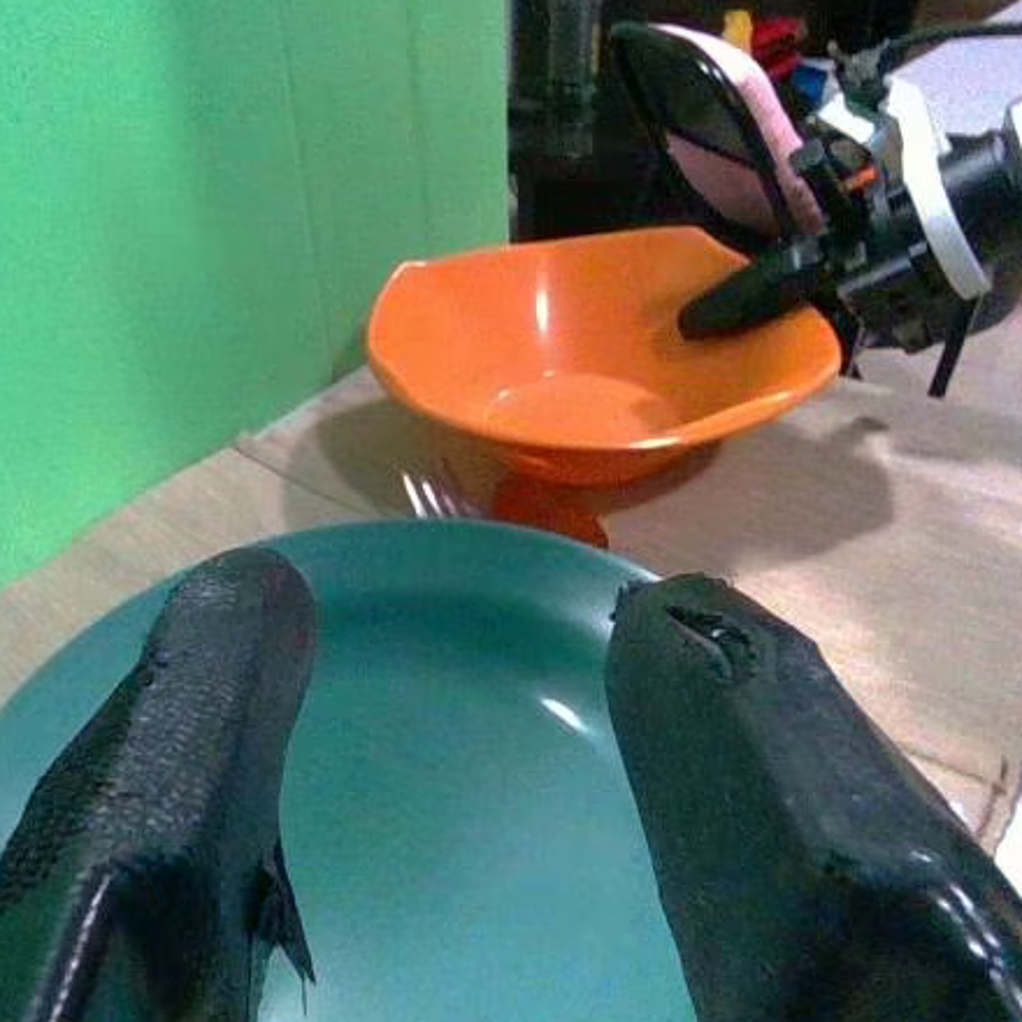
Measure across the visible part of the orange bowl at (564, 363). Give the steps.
Actual size ~ 18.2 cm
Opposite edges: (386, 385), (831, 331)
Size in the image = sqrt((831 - 386)**2 + (385 - 331)**2) = 448 px
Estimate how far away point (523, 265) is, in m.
0.475
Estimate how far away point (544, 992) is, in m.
0.223
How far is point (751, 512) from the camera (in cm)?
37.6
